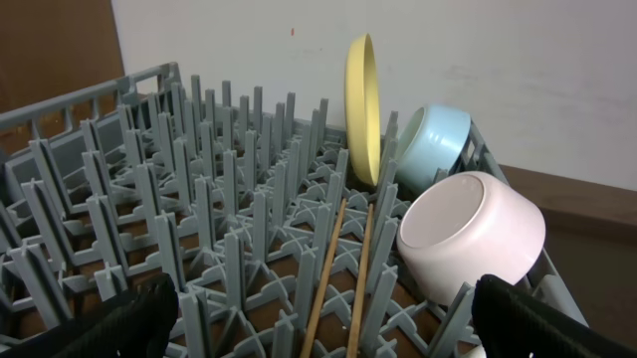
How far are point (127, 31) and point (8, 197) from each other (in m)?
0.419

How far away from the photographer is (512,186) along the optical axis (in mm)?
517

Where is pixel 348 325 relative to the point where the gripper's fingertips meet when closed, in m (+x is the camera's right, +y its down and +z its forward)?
(0.023, 0.084, 0.164)

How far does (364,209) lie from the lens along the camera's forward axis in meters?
0.391

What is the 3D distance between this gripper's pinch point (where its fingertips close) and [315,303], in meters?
0.177

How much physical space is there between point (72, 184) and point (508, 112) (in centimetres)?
63.5

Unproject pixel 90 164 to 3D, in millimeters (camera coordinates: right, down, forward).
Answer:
(-204, -13, 283)

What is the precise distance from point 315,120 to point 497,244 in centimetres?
32.3

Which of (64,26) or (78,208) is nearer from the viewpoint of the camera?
(78,208)

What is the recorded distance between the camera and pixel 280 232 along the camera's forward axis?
338 mm

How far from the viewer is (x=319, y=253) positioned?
0.280 meters

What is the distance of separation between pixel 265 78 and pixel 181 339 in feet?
1.558

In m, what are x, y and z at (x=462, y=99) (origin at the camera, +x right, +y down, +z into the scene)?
(0.239, -0.135, 0.545)

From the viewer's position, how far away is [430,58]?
0.526 meters

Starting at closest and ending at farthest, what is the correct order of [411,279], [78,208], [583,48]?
[411,279], [78,208], [583,48]

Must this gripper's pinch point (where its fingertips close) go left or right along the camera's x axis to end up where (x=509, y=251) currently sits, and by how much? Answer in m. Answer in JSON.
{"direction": "right", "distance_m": 0.129}

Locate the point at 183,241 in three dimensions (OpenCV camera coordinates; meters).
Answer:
(-0.136, 0.061, 0.319)

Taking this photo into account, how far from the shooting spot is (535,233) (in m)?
0.227

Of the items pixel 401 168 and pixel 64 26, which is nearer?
pixel 401 168

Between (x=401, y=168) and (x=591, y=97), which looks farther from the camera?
(x=591, y=97)

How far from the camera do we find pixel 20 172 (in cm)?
32.2

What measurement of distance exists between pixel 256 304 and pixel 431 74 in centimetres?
45.5

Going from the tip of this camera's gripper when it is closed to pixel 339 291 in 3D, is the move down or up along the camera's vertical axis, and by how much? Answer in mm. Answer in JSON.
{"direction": "down", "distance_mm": 68}

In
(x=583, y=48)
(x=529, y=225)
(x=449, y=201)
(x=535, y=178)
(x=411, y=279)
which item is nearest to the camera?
(x=529, y=225)

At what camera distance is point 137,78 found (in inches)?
18.00

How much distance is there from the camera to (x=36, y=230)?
12.20 inches

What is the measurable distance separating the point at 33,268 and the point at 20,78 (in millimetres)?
438
